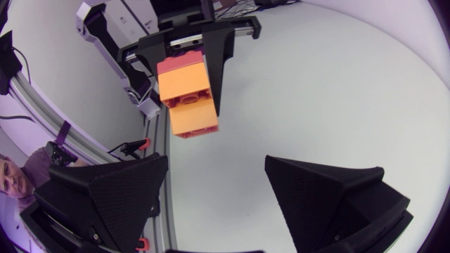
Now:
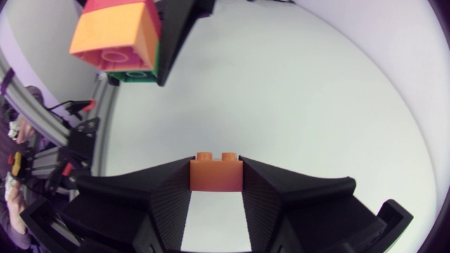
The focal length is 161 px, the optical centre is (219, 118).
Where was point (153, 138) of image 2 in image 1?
[213, 160]
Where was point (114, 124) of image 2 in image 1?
[172, 155]
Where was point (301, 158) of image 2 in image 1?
[344, 147]
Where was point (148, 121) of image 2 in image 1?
[205, 147]
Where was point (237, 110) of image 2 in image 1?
[281, 119]
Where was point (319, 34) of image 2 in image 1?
[332, 25]
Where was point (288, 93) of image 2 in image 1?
[321, 92]
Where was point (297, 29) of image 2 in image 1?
[311, 28]
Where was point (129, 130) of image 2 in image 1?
[189, 158]
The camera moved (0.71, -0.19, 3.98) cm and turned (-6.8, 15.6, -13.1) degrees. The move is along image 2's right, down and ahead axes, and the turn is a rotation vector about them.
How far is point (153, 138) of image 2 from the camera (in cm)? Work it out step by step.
Same point in image 1: (213, 160)
Lens distortion: small
Corrected for the turn = (213, 160) rotated by (6.8, -15.6, 13.1) degrees = (161, 134)
Disparity in x = 161 - 153 = 8 px, too small to triangulate
Depth ≈ 28.0 cm
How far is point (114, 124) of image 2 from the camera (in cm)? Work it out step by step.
Same point in image 1: (172, 155)
Lens distortion: too large to triangulate
Depth ≈ 31.4 cm
